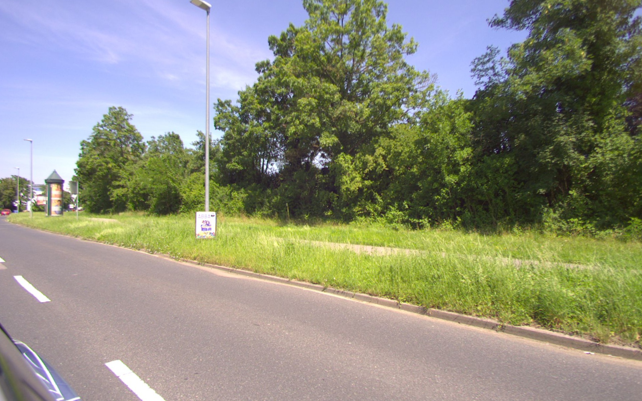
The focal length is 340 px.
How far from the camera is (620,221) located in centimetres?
1359

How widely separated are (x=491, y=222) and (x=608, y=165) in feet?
16.2

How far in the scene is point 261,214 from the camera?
96.0ft

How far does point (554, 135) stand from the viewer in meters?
15.0

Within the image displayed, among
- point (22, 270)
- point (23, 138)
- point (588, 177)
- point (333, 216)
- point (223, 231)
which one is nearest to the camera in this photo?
point (22, 270)

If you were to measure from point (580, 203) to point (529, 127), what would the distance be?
3.77 metres

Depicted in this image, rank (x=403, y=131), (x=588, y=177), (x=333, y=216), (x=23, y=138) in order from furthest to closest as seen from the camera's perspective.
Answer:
(x=23, y=138)
(x=333, y=216)
(x=403, y=131)
(x=588, y=177)

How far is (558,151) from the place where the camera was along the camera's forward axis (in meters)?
14.2

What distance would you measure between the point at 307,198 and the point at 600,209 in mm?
17378

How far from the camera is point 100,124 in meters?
54.7

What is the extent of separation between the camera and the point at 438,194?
18420 mm

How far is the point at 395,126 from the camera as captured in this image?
20.6 meters

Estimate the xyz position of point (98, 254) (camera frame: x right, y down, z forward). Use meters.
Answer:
(-6.81, 1.62, 10.34)

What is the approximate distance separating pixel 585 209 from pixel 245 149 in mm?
28016

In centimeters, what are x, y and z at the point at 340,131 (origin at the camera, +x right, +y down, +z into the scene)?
(135, -479, 2429)

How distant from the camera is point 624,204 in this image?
14.9 m

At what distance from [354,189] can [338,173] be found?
1711mm

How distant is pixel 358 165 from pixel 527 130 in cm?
953

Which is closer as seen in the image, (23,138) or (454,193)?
(454,193)

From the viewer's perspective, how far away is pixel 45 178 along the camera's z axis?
35800 mm

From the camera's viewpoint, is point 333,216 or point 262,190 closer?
point 333,216

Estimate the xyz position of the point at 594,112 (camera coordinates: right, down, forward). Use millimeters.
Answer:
(12043, -3782, 15179)

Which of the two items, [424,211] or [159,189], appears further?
[159,189]
